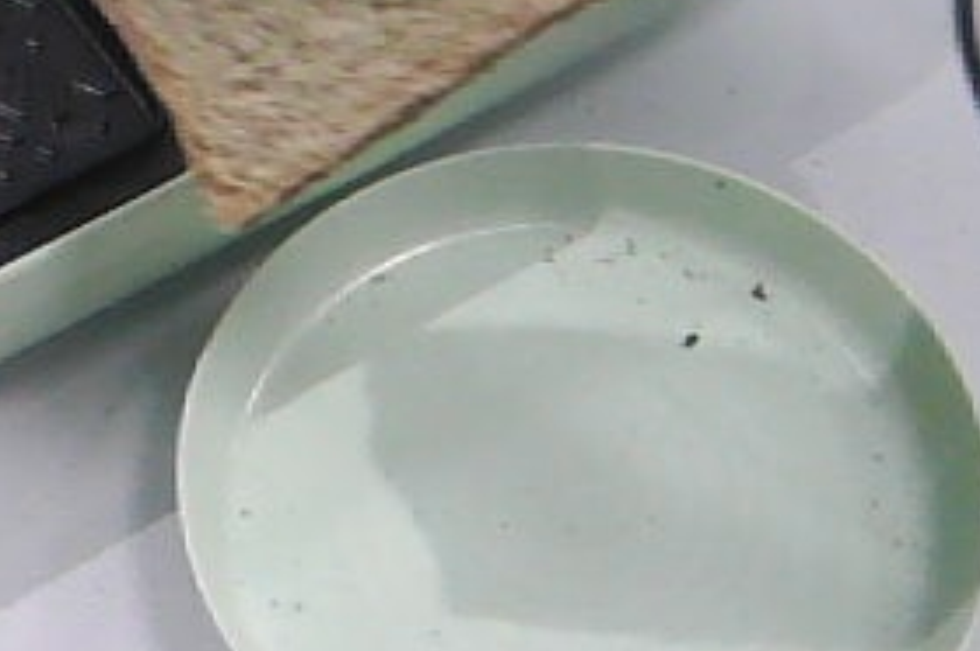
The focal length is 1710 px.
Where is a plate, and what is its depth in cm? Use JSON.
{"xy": [582, 460], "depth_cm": 41.5}
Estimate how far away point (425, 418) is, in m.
0.422
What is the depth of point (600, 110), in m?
0.478
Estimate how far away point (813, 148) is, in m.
0.467
